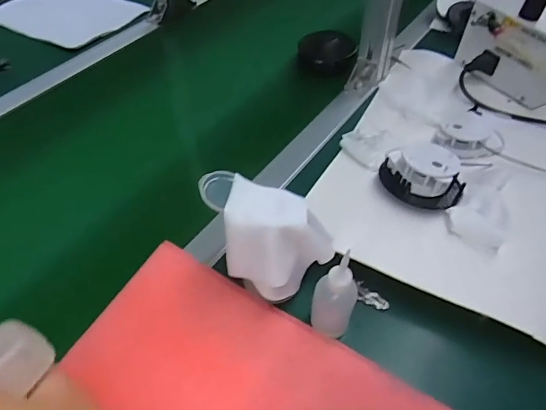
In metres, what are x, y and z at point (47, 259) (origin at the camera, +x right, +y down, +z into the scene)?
(-0.413, 0.099, 0.772)

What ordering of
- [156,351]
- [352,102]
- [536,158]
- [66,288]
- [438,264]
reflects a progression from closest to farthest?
[156,351]
[438,264]
[536,158]
[352,102]
[66,288]

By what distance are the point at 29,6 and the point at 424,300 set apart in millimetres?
949

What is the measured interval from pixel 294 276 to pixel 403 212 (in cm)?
16.8

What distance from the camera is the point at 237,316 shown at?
1.334ft

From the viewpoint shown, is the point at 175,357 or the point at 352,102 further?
the point at 352,102

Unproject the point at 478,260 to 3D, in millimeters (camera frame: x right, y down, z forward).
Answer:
(212, 57, 450)

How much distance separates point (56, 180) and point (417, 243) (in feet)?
2.137

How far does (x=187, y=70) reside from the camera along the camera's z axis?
88.1 centimetres

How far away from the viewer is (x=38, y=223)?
76.3 centimetres

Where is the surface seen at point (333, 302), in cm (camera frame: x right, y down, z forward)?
(5.3, 8.6, 37.9)

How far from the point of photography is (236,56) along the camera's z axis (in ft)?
2.820

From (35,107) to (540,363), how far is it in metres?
0.809

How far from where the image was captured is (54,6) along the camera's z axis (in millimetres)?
887

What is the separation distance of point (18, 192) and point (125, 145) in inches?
8.43

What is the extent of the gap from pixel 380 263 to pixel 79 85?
634 mm

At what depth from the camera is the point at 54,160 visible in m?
0.785

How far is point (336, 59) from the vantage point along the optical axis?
2.358ft

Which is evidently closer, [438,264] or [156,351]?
[156,351]

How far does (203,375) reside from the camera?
37.0 centimetres

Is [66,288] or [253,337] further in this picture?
[66,288]

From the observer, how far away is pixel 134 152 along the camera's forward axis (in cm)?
87.9

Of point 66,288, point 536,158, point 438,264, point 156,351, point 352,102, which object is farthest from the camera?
point 66,288
